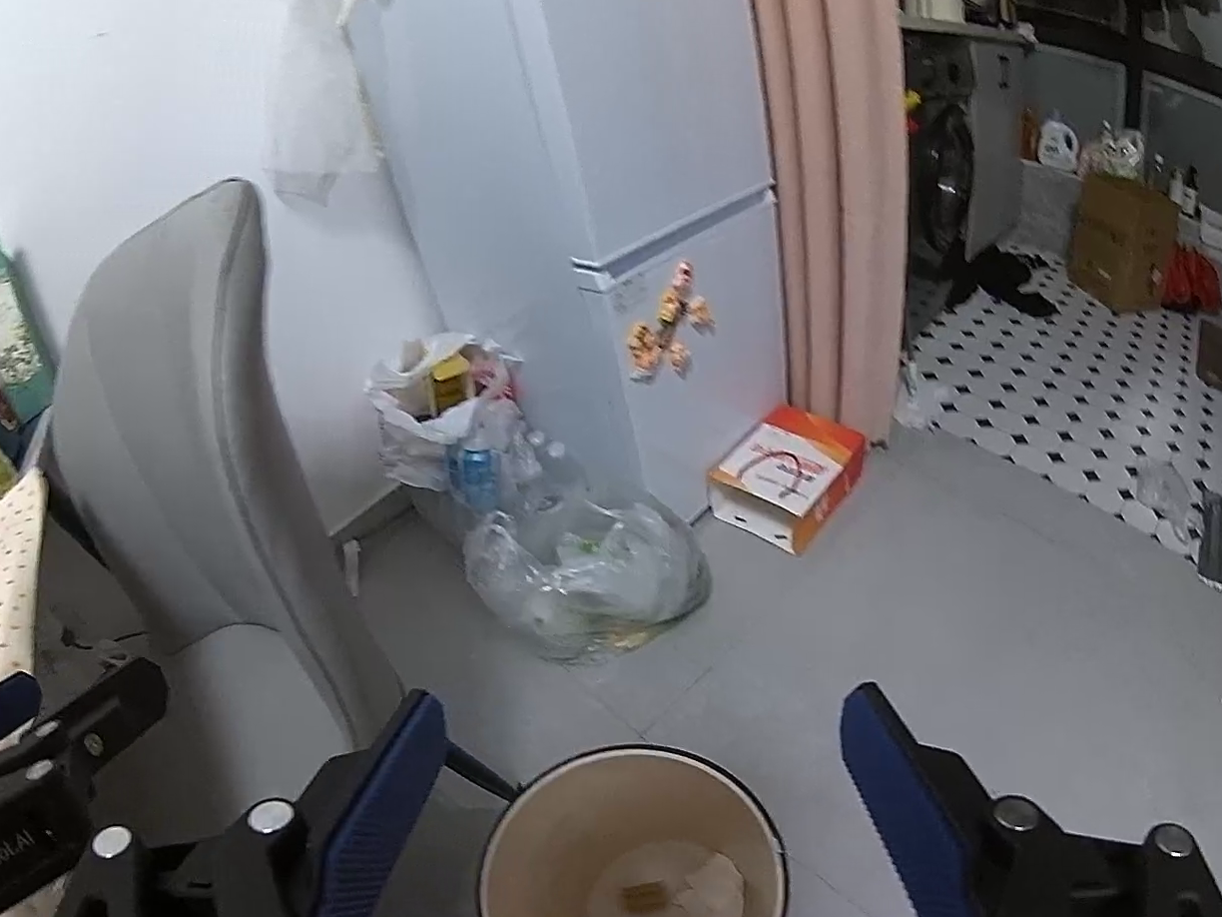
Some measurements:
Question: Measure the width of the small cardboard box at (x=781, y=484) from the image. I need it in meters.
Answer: about 0.232 m

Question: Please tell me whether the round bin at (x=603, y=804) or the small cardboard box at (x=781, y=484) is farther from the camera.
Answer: the small cardboard box

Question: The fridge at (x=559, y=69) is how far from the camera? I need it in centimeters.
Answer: about 57.8 cm

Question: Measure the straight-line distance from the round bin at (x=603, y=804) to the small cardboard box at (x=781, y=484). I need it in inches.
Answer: about 28.8 in

